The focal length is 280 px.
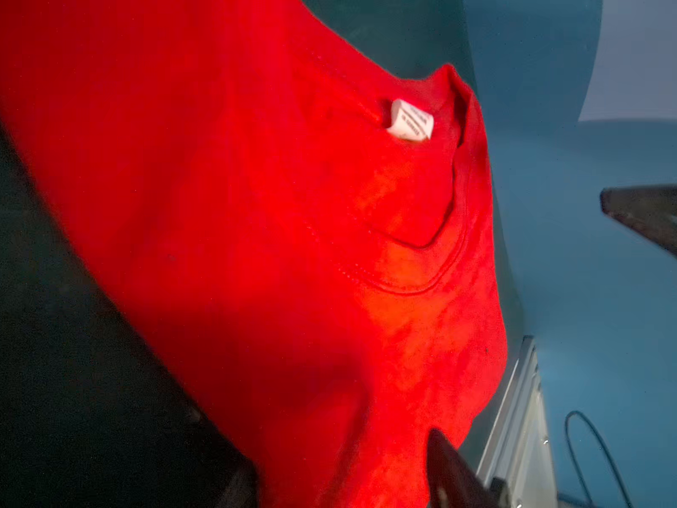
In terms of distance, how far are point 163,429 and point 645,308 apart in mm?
423

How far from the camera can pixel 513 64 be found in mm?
277

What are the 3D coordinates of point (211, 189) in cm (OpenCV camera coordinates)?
(-3.4, -1.6, 7.8)

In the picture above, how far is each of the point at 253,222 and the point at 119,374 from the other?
0.171 feet

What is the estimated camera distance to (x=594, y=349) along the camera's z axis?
0.33 metres

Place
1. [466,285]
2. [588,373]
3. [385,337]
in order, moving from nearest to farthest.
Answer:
[385,337], [466,285], [588,373]

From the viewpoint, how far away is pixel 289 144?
10.1cm

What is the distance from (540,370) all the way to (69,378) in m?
0.47

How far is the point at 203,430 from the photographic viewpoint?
87 millimetres

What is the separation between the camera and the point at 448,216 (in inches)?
7.06

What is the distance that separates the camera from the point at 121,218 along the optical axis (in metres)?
0.07

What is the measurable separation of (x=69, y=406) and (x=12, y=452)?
0.036ft

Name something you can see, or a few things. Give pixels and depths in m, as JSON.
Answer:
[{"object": "red T-shirt", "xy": [249, 220], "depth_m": 0.083}]

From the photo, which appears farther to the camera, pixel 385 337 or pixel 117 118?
pixel 385 337

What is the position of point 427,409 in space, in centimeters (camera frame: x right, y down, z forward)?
(4.6, 7.6, 14.4)

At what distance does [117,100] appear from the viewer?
70 mm

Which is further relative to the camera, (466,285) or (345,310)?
(466,285)

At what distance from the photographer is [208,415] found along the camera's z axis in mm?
86
